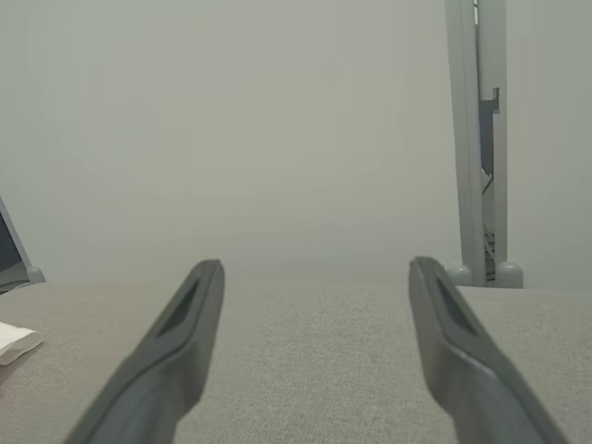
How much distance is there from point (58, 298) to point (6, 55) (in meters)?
0.57

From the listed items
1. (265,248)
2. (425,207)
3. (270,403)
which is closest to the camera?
(270,403)

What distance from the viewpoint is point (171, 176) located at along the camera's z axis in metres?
0.85

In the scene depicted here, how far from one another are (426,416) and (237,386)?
13.5cm

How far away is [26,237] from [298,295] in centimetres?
86.3

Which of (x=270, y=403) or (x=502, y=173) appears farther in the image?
(x=502, y=173)

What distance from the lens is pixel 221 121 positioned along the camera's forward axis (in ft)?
2.51

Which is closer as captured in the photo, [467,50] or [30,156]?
[467,50]

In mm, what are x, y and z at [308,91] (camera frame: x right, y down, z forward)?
(20, -197, 690)

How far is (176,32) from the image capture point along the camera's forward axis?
2.384 feet

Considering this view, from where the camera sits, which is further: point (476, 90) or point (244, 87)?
point (244, 87)

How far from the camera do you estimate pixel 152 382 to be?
0.08 meters

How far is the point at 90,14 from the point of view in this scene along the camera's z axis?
768 millimetres

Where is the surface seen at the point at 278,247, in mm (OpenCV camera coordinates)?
(-30, 46, 828)

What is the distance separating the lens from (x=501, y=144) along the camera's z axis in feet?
2.06

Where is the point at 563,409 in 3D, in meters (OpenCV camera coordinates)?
(0.157, 0.110, 0.269)

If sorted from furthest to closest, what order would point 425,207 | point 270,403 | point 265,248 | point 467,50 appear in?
point 265,248
point 425,207
point 467,50
point 270,403

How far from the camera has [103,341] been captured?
1.466 ft

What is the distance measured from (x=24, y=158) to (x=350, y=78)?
2.372 ft

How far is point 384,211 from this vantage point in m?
0.72

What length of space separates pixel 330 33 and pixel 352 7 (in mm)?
46

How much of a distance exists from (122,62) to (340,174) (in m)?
0.43

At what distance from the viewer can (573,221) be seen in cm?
63.4
